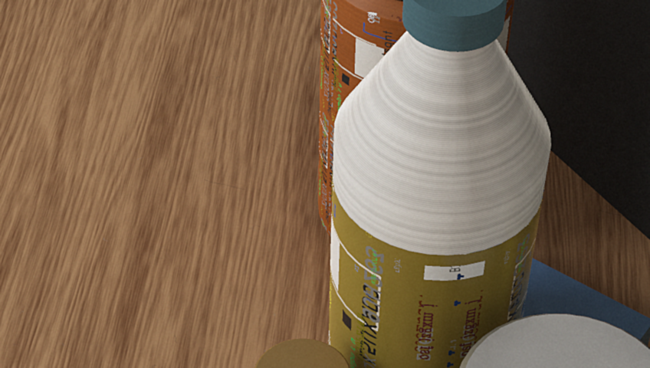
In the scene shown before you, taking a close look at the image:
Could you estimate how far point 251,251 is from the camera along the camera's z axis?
0.62m

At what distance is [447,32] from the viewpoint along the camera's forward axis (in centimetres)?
42.5

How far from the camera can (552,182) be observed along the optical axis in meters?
0.65

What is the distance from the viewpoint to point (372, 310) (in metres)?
0.49

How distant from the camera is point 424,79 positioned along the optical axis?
1.442 ft

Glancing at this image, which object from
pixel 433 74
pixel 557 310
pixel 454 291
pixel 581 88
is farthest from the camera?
pixel 581 88

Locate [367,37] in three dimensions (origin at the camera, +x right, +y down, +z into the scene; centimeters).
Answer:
(1.5, -5.2, 52.8)

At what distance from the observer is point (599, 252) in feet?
2.04

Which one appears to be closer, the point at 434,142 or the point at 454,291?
the point at 434,142

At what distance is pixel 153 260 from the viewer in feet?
2.02

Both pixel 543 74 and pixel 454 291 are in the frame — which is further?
pixel 543 74

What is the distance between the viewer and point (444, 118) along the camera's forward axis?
1.446ft

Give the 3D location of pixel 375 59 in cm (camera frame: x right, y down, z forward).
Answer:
(1.8, -4.4, 53.3)

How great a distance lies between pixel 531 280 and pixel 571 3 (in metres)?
0.12

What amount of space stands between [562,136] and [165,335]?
196 mm

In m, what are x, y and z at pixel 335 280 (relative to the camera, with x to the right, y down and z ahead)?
(0.004, 0.033, 0.508)

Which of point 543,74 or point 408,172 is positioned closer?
point 408,172

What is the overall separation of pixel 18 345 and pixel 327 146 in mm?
144

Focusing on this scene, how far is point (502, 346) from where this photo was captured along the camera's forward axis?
0.46 m

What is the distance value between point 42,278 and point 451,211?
8.76 inches

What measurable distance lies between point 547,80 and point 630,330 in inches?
5.01

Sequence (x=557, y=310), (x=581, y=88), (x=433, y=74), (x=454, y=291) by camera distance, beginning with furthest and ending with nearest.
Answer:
(x=581, y=88), (x=557, y=310), (x=454, y=291), (x=433, y=74)

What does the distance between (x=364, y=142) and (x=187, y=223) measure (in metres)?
0.19
